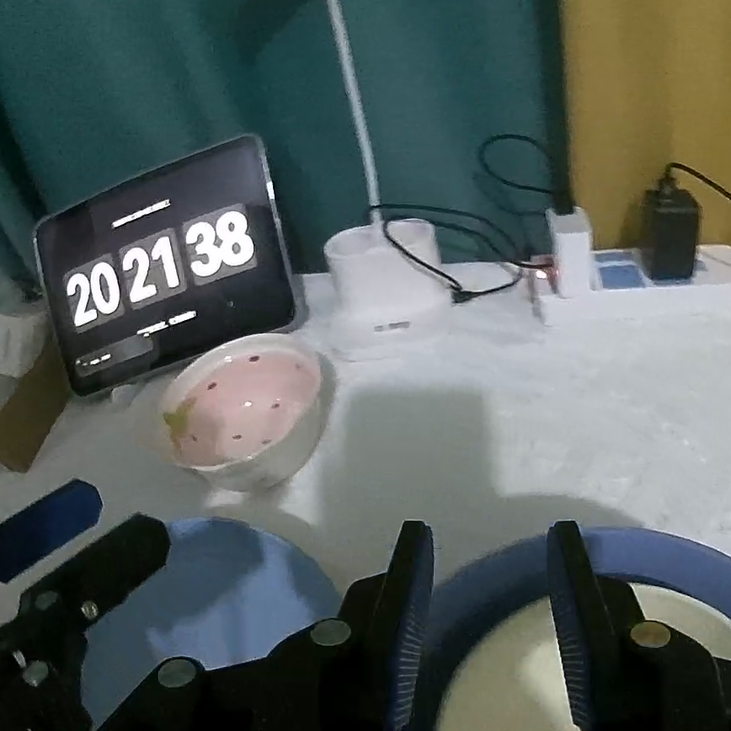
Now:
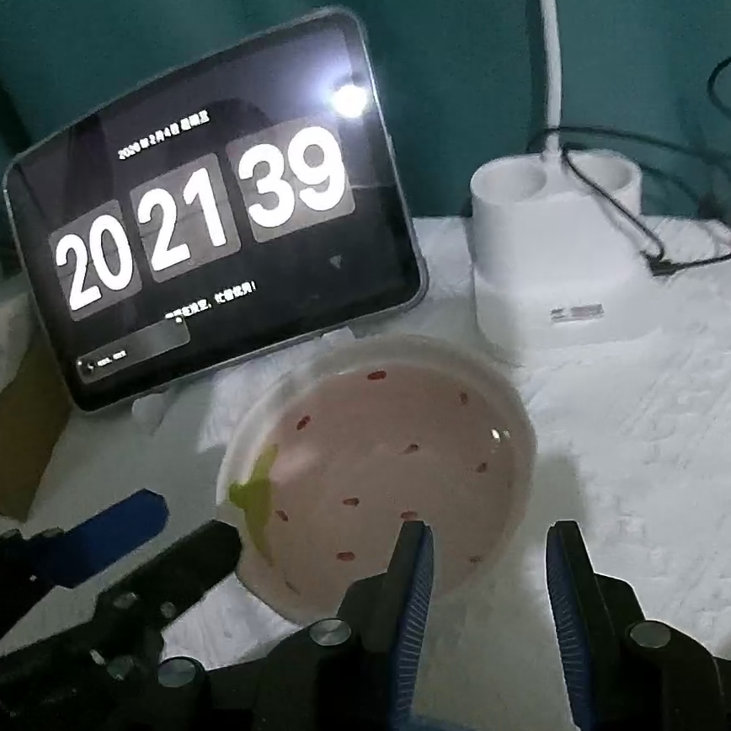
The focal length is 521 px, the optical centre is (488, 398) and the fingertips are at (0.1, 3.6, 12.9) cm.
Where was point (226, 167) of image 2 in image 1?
[179, 236]
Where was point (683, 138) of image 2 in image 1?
[481, 204]
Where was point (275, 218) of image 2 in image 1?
[208, 270]
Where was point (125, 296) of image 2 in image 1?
[113, 317]
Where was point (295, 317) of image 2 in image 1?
[220, 334]
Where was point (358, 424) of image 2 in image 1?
[243, 389]
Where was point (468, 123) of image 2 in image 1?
[329, 205]
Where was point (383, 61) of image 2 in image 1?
[276, 163]
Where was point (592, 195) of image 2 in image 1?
[394, 248]
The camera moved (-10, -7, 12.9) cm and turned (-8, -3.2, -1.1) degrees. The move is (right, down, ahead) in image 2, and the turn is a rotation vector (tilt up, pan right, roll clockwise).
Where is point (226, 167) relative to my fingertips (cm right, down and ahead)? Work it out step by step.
Match in image 1: (179, 236)
Lens distortion: too large to triangulate
Depth ≈ 23.7 cm
Right of the camera ≈ -14.3 cm
Down from the camera ≈ -12.6 cm
Offset = (right, down, depth) − fingertips = (-14.3, -12.6, 23.7) − (0.1, 3.6, 12.9) = (-14.4, -16.2, 10.8) cm
Is that point where the fingertips would close? no
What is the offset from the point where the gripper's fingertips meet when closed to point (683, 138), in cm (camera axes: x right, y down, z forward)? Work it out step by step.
Match in image 1: (481, 204)
Lens distortion: too large to triangulate
Depth ≈ 27.3 cm
Right of the camera ≈ 11.9 cm
Down from the camera ≈ -15.9 cm
Offset = (right, down, depth) − fingertips = (11.9, -15.9, 27.3) − (0.1, 3.6, 12.9) = (11.8, -19.5, 14.4) cm
Is that point where the fingertips would close? no
